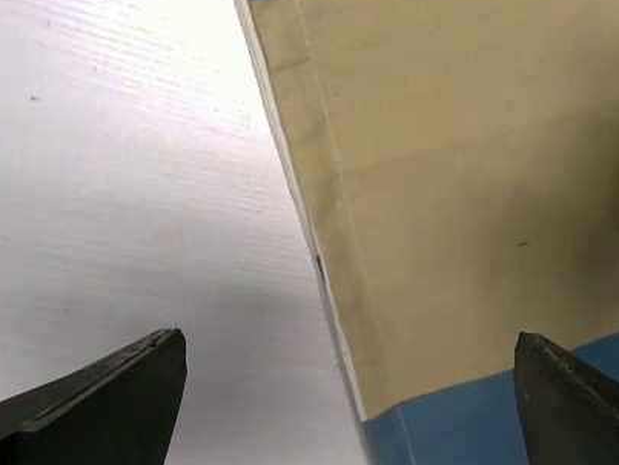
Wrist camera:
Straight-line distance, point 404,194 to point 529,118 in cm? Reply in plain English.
I get 7.0 cm.
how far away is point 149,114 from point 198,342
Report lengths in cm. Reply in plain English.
Roughly 10.1 cm in a straight line.
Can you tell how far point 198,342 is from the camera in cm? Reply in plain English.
Looks like 27.5 cm.
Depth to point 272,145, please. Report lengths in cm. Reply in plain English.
26.5 cm or so.
